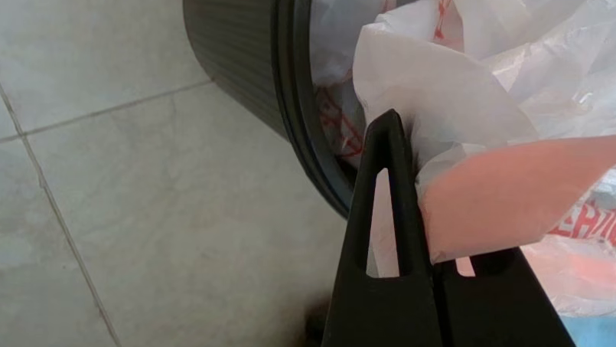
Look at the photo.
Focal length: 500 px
Question: is pixel (200, 175) closer than 300 millimetres to the camera
Reply YES or NO.
Answer: NO.

Question: Measure how far pixel (122, 343) and pixel (139, 344) are from each other.
Answer: I'd say 16 millimetres.

Question: pixel (122, 343) or pixel (314, 306) nearer to camera
Answer: Pixel (122, 343), it seems.

Question: I'd like to know the distance between pixel (200, 175) and pixel (152, 194).
Answer: roughly 46 millimetres

